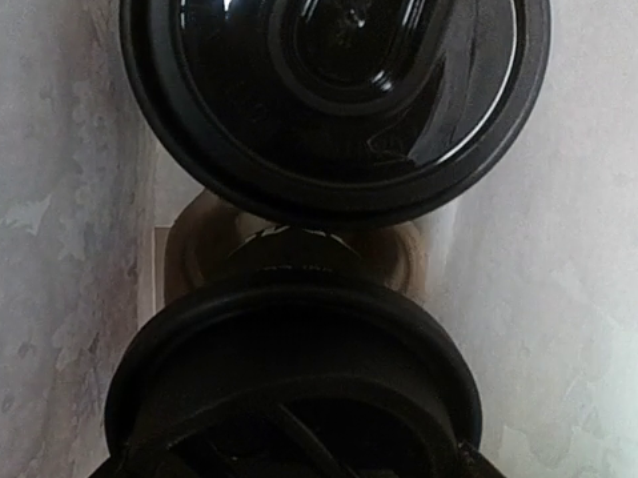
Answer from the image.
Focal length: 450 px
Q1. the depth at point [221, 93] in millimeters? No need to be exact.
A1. Around 98 mm.

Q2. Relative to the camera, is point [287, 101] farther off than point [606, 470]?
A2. no

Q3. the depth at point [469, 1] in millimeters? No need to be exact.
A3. It's about 94 mm away.

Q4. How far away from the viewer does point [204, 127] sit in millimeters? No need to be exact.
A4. Maybe 100 mm.

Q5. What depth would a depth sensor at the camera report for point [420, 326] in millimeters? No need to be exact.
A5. Point [420, 326] sits about 85 mm away.

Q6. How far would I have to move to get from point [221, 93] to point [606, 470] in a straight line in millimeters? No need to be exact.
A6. That's roughly 249 mm.

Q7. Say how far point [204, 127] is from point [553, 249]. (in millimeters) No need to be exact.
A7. Straight line: 157 mm.

